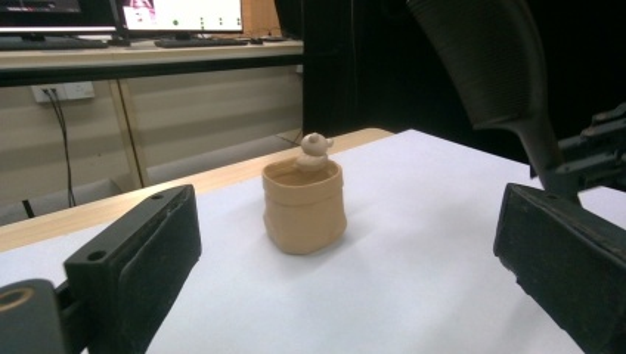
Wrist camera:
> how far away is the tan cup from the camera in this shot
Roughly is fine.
11 inches from the camera.
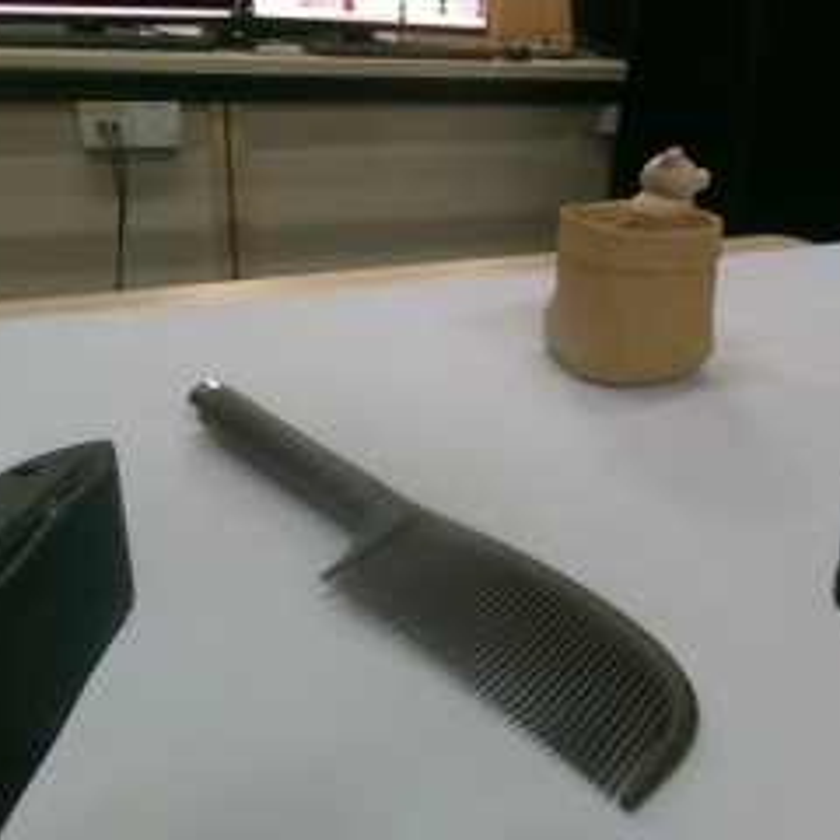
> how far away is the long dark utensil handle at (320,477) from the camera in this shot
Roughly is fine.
10 inches from the camera.
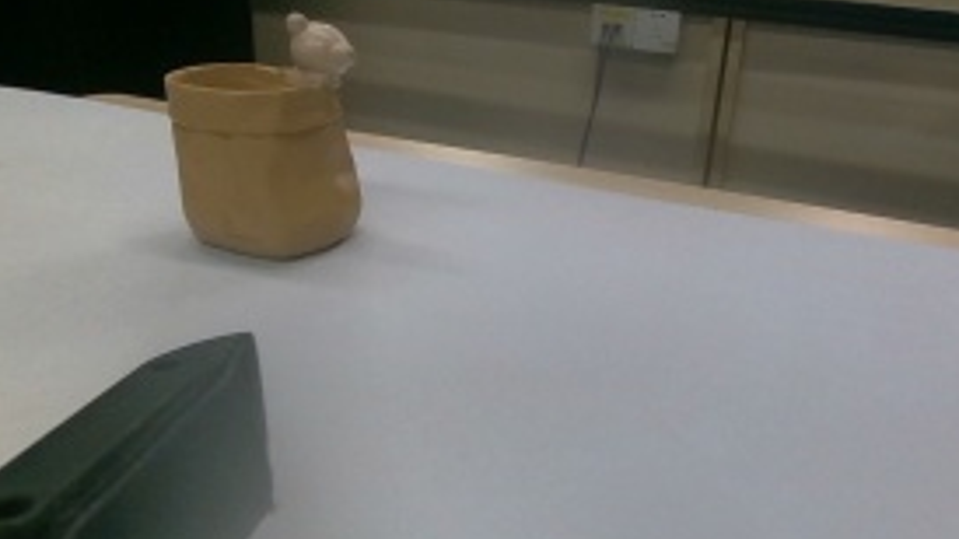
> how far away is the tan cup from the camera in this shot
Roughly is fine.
13 inches from the camera.
